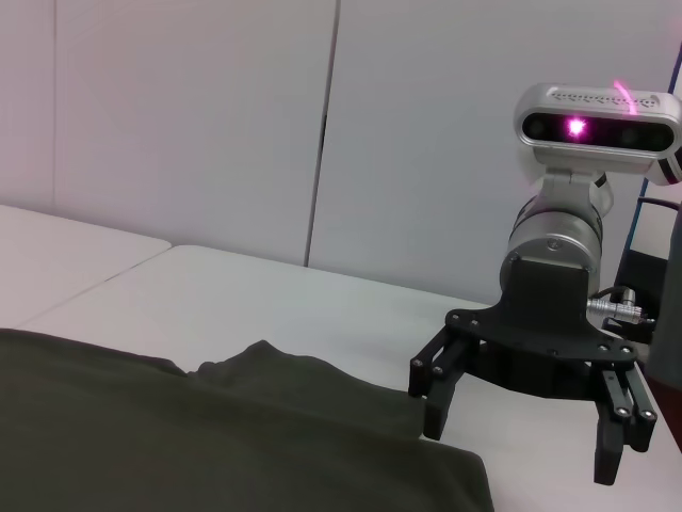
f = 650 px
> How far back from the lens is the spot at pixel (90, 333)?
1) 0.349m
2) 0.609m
2)
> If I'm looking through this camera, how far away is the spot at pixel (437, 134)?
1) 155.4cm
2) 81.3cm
2)
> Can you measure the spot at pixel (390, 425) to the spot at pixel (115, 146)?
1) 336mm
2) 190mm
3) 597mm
3)
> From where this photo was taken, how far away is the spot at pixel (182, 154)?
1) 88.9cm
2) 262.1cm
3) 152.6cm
1)
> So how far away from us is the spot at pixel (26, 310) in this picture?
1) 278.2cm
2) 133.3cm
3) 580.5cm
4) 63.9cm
4)
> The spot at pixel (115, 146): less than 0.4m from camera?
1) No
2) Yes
1)
